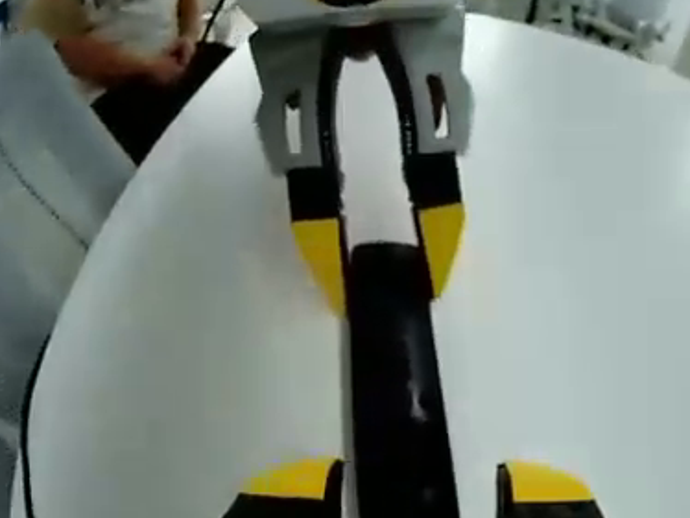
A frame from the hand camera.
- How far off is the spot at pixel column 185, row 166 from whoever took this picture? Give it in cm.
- 27.9 cm
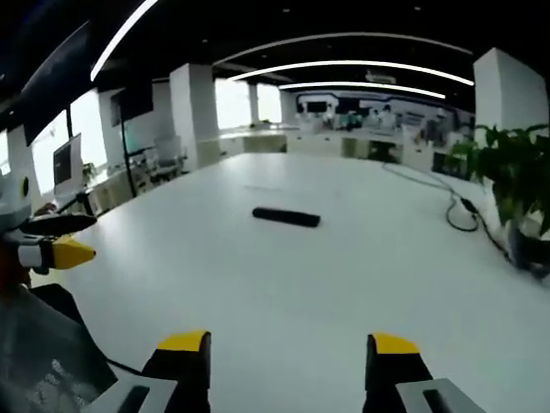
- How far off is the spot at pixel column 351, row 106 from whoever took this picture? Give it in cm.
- 490.5 cm
